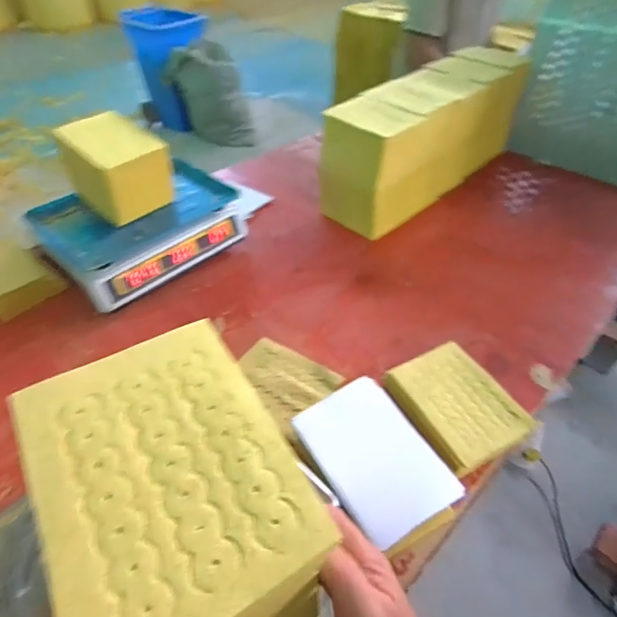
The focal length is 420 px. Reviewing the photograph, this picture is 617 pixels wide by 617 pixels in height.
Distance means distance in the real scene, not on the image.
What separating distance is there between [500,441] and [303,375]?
0.908ft

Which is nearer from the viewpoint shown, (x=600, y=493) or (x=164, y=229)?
(x=164, y=229)

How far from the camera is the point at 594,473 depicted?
4.712ft

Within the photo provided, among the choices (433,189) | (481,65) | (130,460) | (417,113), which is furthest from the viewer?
(433,189)

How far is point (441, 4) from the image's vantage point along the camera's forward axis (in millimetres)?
1292

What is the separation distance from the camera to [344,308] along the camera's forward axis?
0.742 meters

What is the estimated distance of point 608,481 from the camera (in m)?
1.398

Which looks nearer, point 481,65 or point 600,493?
point 481,65

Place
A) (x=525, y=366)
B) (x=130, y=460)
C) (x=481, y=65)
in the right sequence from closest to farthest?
(x=130, y=460) → (x=525, y=366) → (x=481, y=65)

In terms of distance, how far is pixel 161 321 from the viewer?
28.18 inches

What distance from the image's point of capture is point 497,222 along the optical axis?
0.846 meters

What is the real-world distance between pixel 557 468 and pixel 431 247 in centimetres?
115.1

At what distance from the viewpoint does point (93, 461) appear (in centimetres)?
21.8

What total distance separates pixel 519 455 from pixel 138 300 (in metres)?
1.253

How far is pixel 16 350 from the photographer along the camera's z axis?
2.229ft

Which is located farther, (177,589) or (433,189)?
(433,189)

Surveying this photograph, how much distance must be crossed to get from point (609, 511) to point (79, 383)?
5.525ft

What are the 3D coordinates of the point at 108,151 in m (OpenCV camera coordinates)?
(-0.324, -0.253, 0.686)

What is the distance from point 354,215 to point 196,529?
731 millimetres

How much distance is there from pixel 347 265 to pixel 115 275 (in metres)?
0.417

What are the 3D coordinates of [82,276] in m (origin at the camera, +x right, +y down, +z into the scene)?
(-0.368, -0.052, 0.691)

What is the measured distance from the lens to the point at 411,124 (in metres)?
0.764

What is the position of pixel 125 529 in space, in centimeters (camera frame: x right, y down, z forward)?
(-8.6, 10.4, 19.9)
